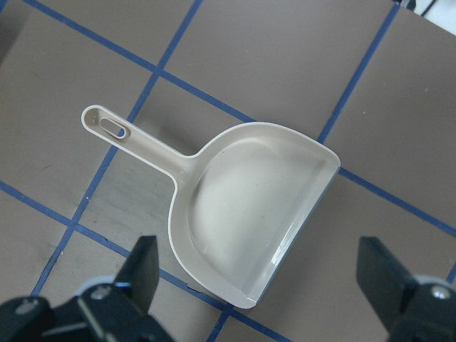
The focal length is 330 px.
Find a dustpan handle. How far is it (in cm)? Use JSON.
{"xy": [100, 121], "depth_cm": 44.3}
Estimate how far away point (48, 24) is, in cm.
46.1
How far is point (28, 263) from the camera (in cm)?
43.1
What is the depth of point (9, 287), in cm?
42.8
